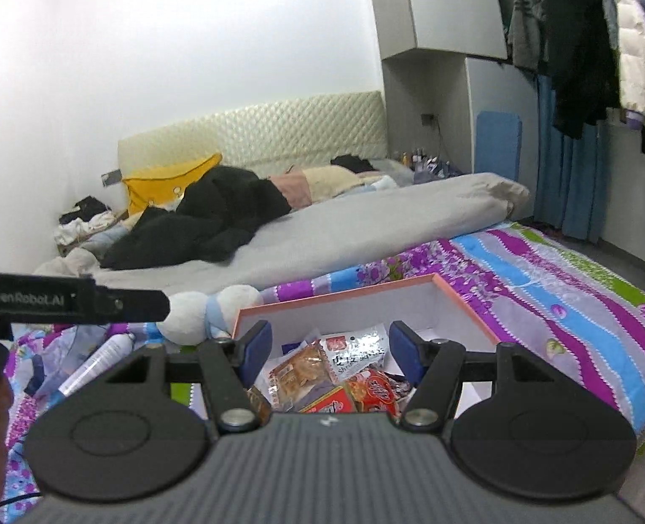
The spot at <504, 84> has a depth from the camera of 160 cm.
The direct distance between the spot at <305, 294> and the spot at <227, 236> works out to 37 cm.
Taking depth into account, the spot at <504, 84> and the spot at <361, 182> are 140 cm apart.
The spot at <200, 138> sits 176 cm from the camera.
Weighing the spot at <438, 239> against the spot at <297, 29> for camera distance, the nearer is the spot at <438, 239>.
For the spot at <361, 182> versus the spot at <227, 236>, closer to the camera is the spot at <227, 236>.
